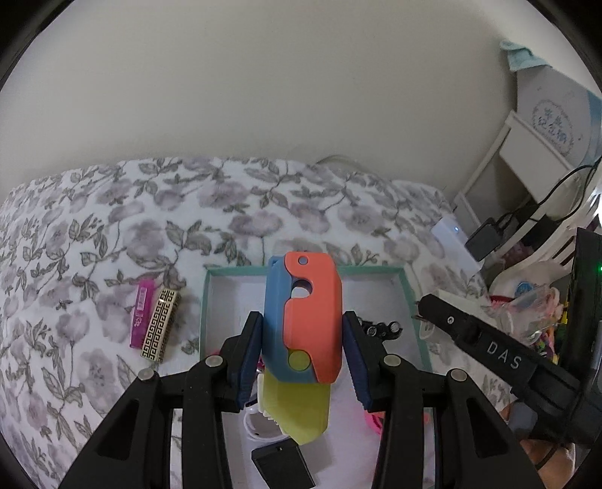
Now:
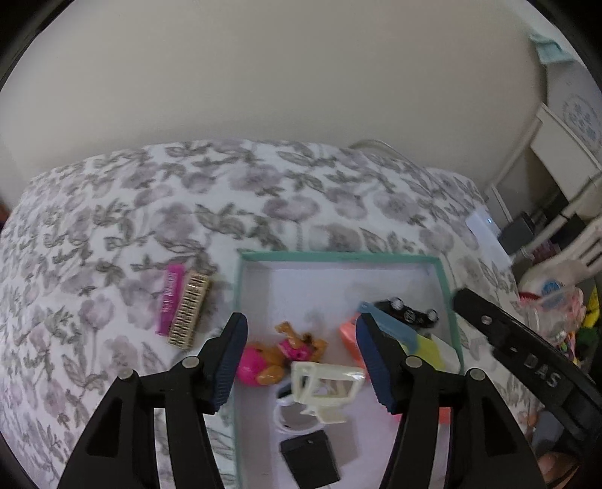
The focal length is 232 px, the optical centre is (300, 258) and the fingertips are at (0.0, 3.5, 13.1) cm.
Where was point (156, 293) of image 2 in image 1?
[129, 307]
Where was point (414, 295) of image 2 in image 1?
[378, 305]
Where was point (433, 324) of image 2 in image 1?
[397, 335]
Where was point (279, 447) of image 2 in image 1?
[251, 455]
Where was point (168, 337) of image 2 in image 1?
[141, 350]
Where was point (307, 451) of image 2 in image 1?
[278, 459]
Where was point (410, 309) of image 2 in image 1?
[371, 324]
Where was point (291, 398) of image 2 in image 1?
[256, 406]
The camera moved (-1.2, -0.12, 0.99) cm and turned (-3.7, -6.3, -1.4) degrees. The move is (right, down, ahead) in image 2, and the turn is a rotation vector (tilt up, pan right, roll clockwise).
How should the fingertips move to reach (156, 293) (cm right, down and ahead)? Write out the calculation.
Same point in image 1: (129, 307)
Lens distortion: too large to triangulate
Estimated depth ≈ 22.5 cm
Right of the camera ≈ -16.3 cm
Down from the camera ≈ 4.0 cm
Offset = (right, down, depth) - fingertips = (-16.3, 4.0, 22.5) - (0.0, 3.5, 13.1) = (-16.3, 0.5, 9.4) cm
Would the fingertips close on that exact spot? no
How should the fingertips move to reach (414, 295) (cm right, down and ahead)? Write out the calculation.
Same point in image 1: (378, 305)
Lens distortion: small
Without the rotation = (378, 305) rotated by (3.7, 6.3, 1.4) degrees = (405, 294)
Shift in x = 405 - 414 = -9 px, too small to triangulate
Estimated depth ≈ 25.3 cm
Right of the camera ≈ 13.8 cm
Down from the camera ≈ 4.4 cm
Offset = (right, down, depth) - fingertips = (13.8, 4.4, 25.3) - (0.0, 3.5, 13.1) = (13.8, 0.9, 12.2) cm
Would the fingertips close on that exact spot? no
